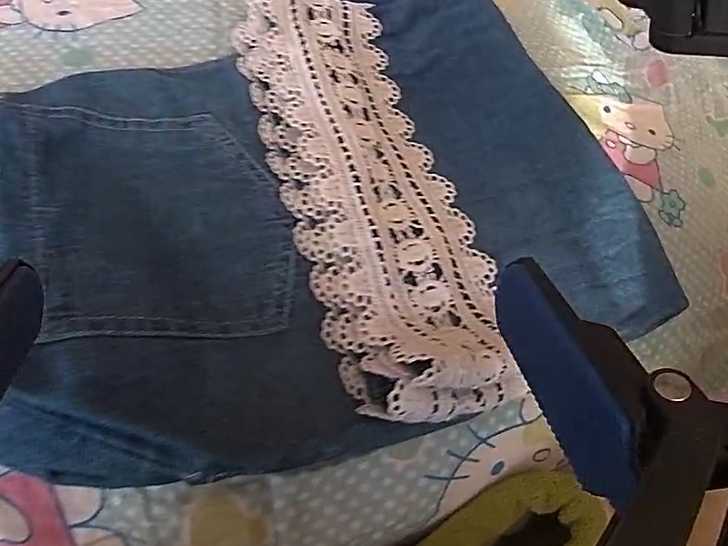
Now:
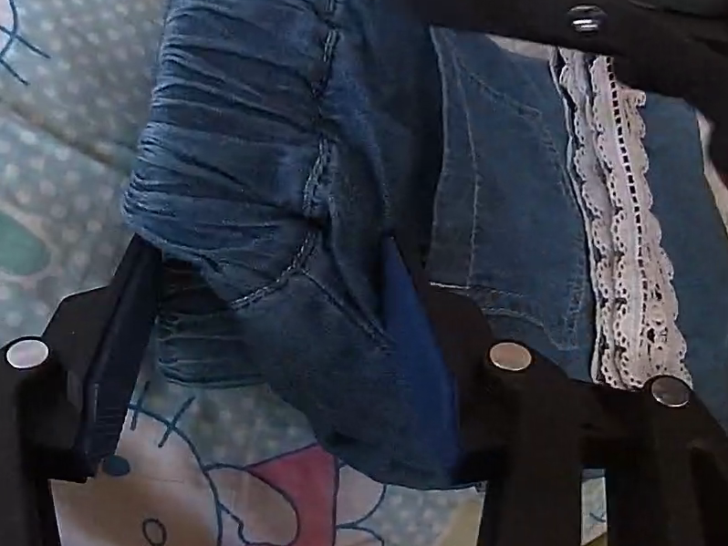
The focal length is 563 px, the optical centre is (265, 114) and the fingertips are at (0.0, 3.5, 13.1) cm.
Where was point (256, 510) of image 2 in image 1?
out of view
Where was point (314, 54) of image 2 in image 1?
out of view
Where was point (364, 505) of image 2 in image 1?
[89, 507]
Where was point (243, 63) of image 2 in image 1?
out of view
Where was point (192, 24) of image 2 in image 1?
out of view
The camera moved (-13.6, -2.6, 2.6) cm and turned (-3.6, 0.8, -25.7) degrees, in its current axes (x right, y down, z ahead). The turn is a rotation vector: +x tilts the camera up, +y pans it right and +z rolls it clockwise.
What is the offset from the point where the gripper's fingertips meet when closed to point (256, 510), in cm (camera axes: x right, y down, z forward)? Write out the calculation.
In image 1: out of view, so can't triangulate
Depth: about 11.3 cm
Right of the camera: about -0.2 cm
Down from the camera: about 9.8 cm
From the fingertips = (right, down, depth) - fingertips = (-0.2, 9.8, 11.3) - (0.0, 3.5, 13.1) = (-0.2, 6.3, -1.8) cm
Between the fingers? no
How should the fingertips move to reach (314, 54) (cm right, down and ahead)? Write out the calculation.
In image 1: out of view, so can't triangulate
Depth: about 12.0 cm
Right of the camera = (x - centre x) * depth / focal length = (314 - 265) * 12.0 / 563 = 1.0 cm
Down from the camera = (y - centre y) * depth / focal length = (54 - 114) * 12.0 / 563 = -1.3 cm
From the fingertips = (right, down, depth) - fingertips = (1.0, -1.3, 12.0) - (0.0, 3.5, 13.1) = (1.0, -4.8, -1.1) cm
Between the fingers? no
